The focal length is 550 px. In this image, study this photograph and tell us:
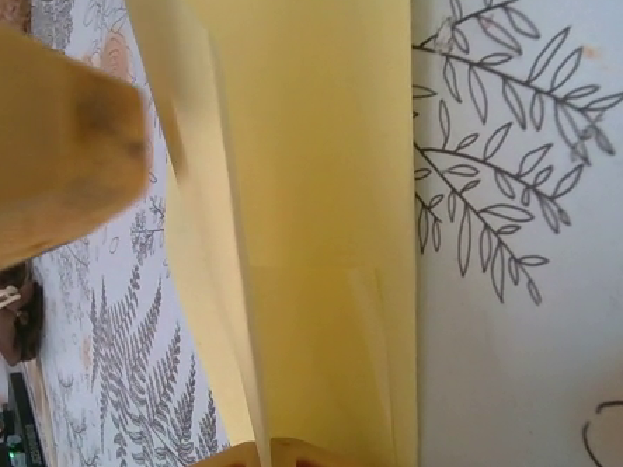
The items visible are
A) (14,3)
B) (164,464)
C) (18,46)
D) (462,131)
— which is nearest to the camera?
(18,46)

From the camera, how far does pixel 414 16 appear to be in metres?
0.08

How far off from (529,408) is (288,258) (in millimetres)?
47

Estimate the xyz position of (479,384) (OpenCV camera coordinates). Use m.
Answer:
(0.021, 0.020, 0.072)

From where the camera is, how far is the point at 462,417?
7.4 cm

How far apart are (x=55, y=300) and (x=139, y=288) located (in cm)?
15.6

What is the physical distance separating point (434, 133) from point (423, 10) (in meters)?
0.02

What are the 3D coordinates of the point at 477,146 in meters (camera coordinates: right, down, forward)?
(0.021, -0.011, 0.072)

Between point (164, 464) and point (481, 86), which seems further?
point (164, 464)

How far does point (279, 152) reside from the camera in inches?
3.86

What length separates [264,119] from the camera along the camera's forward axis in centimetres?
10.0

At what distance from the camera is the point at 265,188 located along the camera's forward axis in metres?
0.10

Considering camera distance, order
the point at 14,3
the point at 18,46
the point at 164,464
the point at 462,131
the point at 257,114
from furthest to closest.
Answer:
the point at 14,3 > the point at 164,464 > the point at 257,114 > the point at 462,131 > the point at 18,46

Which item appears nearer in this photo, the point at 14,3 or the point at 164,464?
the point at 164,464

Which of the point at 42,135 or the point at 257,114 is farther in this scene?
the point at 257,114

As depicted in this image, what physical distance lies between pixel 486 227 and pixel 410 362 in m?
0.02

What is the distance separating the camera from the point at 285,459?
8.1 centimetres

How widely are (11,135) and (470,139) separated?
2.12 inches

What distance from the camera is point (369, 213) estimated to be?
0.09 meters

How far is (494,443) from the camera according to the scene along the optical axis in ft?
0.23

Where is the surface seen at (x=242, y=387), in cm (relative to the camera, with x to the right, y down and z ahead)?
(-1.5, 3.4, 11.9)

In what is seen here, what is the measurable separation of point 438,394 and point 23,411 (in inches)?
16.89

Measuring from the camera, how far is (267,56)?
0.326 feet
